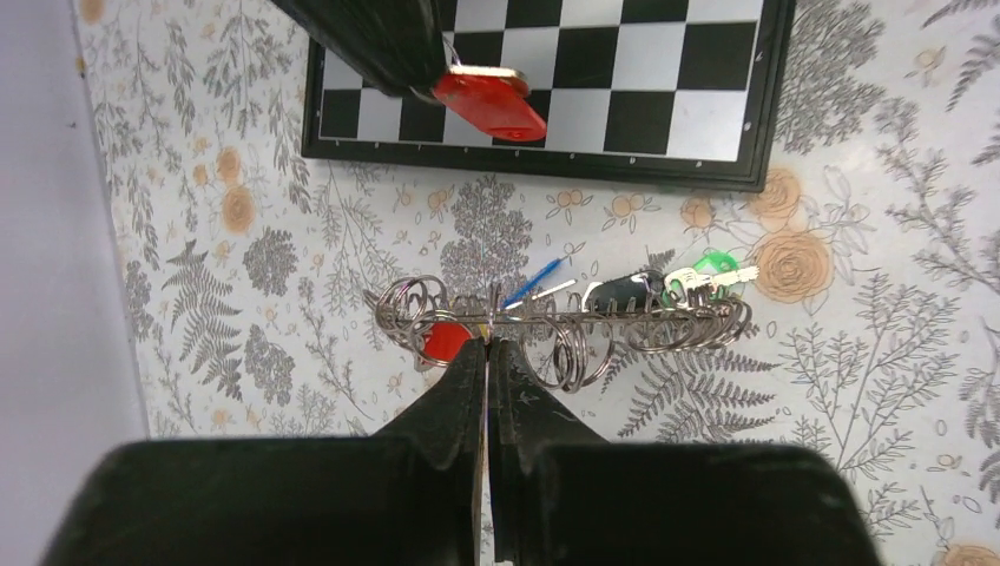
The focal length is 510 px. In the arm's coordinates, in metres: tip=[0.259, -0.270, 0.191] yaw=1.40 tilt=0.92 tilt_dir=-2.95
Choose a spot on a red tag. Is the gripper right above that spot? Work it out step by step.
Red tag: at (484, 99)
Spot straight below the gripper: (621, 311)
Gap right in the image ≈ 0.007 m, after correcting for the viewing angle (in raw pixels, the point is left of the landing spot)
Gap up in the image ≈ 0.067 m
Image right, in the arm's axes = (cos(yaw), sin(yaw)) = (cos(1.40), sin(1.40)) = (0.170, 0.985)
Image up, in the arm's axes = (-sin(yaw), cos(yaw)) = (-0.985, 0.170)
Move = gap right × image right + gap up × image up = 0.007 × (0.170, 0.985) + 0.067 × (-0.985, 0.170) = (-0.065, 0.018) m
Target = tip + move = (0.259, -0.270) + (-0.065, 0.018) = (0.194, -0.252) m
Distance to move = √((-0.065)² + 0.018²) = 0.067 m
Lined up (within 0.02 m)? 0.067 ≥ 0.02, so no
